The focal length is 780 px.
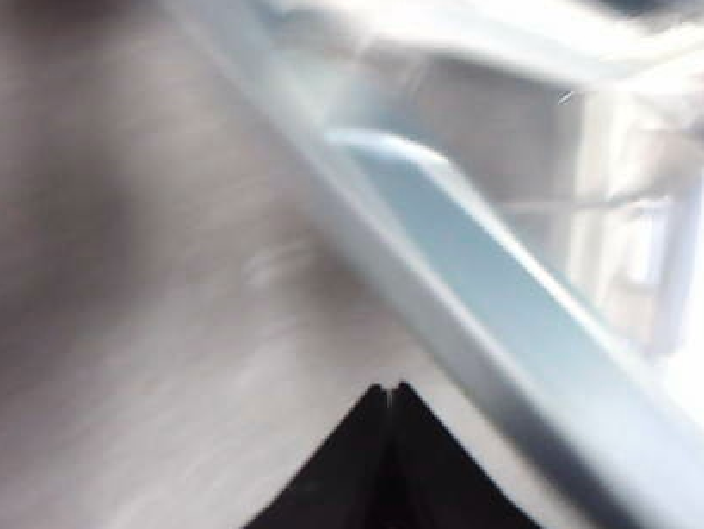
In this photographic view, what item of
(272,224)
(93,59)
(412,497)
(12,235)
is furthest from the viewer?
(272,224)

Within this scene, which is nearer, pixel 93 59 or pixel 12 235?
pixel 12 235

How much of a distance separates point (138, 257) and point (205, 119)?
0.042 metres

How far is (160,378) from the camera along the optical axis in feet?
0.560

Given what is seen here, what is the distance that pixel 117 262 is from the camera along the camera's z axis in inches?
6.58

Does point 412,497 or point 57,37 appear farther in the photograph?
point 57,37

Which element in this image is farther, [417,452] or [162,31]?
[162,31]

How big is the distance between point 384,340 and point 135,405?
0.283 ft

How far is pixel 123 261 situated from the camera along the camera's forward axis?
0.553 feet

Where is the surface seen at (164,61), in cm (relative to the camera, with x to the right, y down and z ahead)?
(-4.5, -4.8, 18.6)

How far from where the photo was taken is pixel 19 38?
0.521 ft

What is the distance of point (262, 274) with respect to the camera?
198mm

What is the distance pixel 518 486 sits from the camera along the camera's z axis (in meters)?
0.276

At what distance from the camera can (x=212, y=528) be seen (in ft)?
0.571

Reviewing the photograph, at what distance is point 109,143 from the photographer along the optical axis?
0.560 feet

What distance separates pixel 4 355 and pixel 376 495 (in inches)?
3.16

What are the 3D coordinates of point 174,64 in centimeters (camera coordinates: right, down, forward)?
(-4.3, -4.8, 18.8)

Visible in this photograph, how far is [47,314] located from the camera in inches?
6.05

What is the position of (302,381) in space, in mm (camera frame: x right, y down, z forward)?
(-13, 30, 203)

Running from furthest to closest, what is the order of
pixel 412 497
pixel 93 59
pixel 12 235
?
pixel 93 59 > pixel 12 235 > pixel 412 497

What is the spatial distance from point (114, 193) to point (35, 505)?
0.206 feet

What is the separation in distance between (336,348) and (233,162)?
0.058 meters
